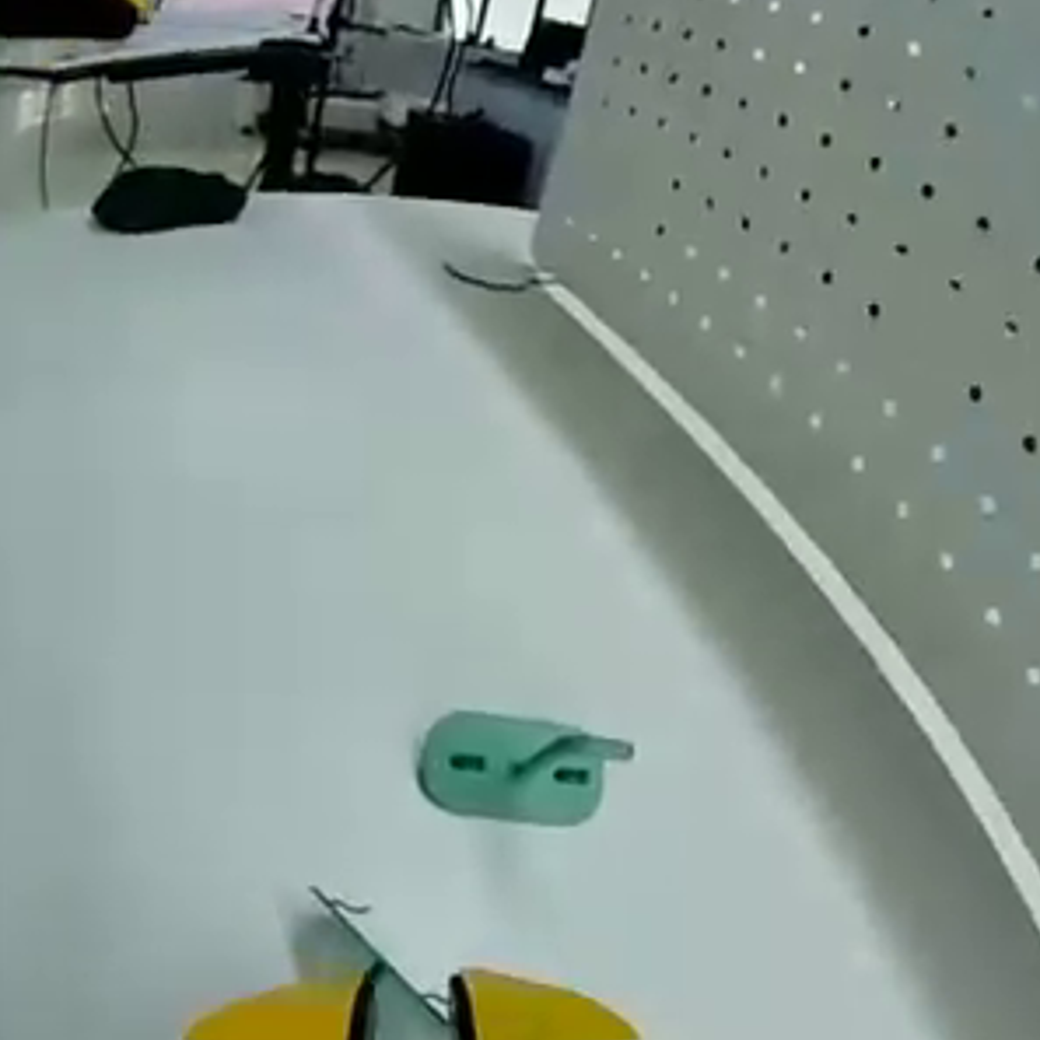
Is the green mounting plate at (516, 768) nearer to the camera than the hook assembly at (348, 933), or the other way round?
hook assembly

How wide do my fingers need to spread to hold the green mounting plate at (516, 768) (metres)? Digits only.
0.025

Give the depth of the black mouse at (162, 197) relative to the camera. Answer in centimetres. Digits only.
38.3

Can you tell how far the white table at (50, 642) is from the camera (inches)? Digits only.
7.1

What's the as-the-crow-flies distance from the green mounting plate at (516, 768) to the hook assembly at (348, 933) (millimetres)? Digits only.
56

